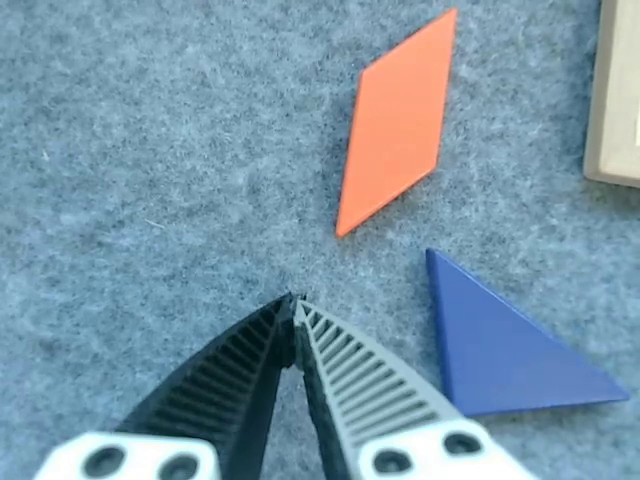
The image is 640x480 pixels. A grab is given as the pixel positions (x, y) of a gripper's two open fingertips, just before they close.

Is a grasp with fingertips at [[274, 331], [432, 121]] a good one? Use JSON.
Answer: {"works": false, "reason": "misses"}

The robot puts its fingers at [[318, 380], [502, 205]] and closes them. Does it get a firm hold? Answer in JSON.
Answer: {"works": false, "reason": "slips"}

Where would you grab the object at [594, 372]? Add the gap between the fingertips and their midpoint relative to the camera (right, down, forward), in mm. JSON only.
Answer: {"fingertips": [[435, 438], [547, 285]], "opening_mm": 53, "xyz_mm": [48, 34, 127]}

